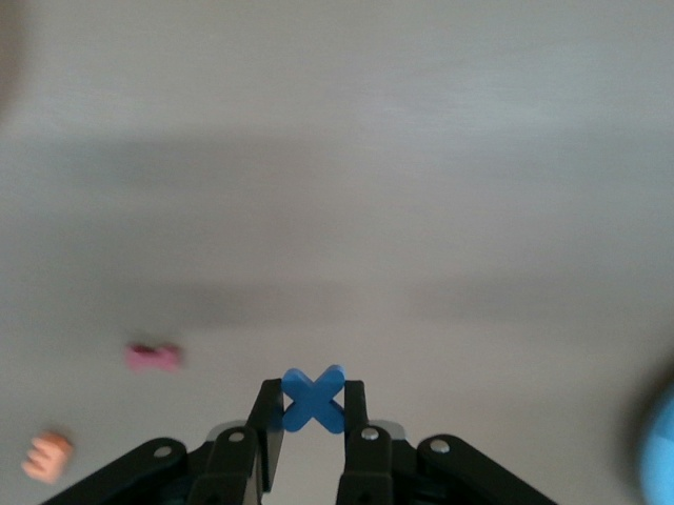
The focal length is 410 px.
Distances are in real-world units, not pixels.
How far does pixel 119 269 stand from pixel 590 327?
0.326 meters

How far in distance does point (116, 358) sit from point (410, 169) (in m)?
0.235

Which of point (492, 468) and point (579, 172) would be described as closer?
point (492, 468)

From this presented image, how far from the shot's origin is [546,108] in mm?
247

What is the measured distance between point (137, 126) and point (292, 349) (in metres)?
0.172

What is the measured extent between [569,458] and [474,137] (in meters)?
0.263

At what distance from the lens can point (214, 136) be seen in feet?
0.799

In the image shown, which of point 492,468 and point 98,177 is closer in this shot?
point 492,468

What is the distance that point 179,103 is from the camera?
0.238 meters

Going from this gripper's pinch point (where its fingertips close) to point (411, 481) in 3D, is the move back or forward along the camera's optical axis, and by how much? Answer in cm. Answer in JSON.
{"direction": "back", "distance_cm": 5.9}

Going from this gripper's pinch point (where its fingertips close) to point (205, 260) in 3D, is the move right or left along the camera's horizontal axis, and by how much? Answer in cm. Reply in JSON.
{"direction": "left", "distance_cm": 7.6}

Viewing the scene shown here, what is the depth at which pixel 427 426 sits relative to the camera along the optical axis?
1.004ft

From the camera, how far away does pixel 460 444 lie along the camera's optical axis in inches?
4.30

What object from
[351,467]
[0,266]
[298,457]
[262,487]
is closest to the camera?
[351,467]

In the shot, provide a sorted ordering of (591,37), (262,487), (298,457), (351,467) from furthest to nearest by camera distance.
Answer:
(298,457) → (591,37) → (262,487) → (351,467)

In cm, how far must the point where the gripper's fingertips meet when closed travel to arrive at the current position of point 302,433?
15.9

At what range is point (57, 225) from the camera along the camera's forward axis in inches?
9.98

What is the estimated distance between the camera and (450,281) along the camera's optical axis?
0.275 m

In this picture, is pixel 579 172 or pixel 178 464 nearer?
pixel 178 464

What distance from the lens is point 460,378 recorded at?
0.970 feet

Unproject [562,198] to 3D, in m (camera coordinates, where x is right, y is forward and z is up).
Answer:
(0.145, 0.263, 0.036)

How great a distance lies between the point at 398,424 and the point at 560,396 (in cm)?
12.4

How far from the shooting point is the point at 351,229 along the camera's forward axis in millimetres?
262

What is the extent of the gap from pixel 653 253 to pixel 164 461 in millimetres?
316

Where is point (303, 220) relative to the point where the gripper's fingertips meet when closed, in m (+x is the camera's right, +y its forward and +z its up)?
(-0.012, 0.095, 0.081)

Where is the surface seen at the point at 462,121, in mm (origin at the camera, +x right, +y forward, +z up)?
(75, 247, 81)

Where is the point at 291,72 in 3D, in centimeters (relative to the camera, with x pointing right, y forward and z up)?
(-2.8, 23.6, 10.6)
